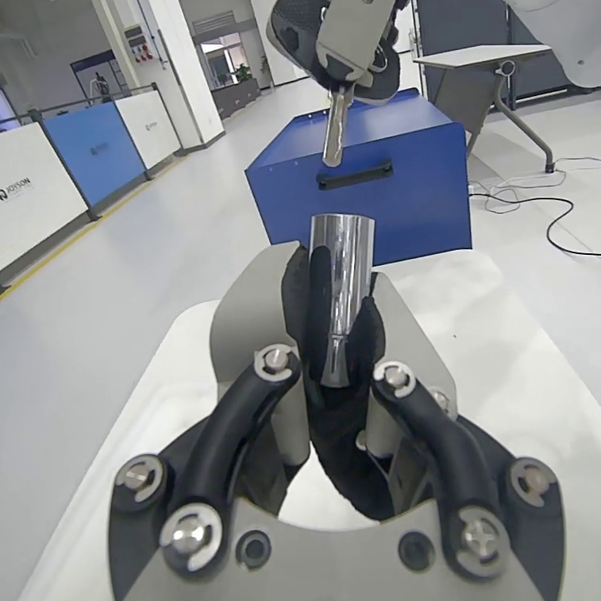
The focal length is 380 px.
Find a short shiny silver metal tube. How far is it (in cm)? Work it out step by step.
Pixel: (341, 240)
Edges: (335, 387), (343, 215)
Apparent span = sqrt((343 - 335)^2 + (387 - 215)^2) = 172 px
Physical span: about 5.1 cm
Distance from the camera = focal length * physical span / apparent span = 380 * 5.1 / 172 = 11.3 cm
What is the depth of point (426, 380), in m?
0.088
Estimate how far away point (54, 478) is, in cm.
122.5
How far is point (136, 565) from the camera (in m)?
0.059
